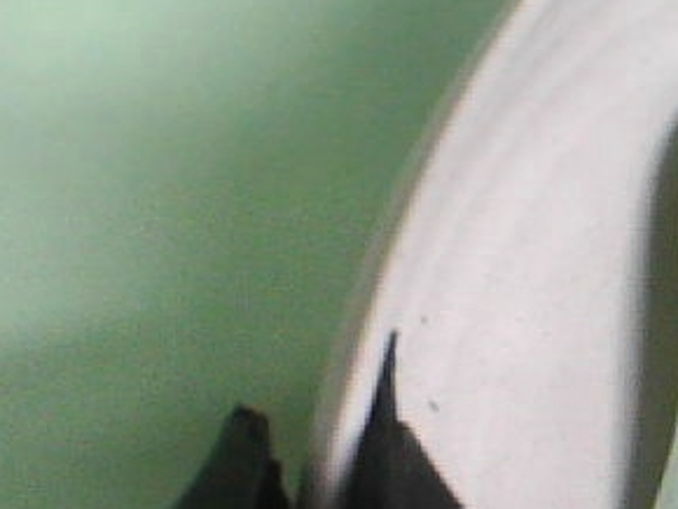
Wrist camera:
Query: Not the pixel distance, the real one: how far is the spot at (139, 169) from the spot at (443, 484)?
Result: 11.6 cm
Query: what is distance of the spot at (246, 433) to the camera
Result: 11.8 cm
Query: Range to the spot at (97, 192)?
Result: 19.9 cm
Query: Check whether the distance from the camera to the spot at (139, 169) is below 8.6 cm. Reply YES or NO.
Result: NO
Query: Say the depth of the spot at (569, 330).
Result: 17.2 cm
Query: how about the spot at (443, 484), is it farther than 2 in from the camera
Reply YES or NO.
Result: YES
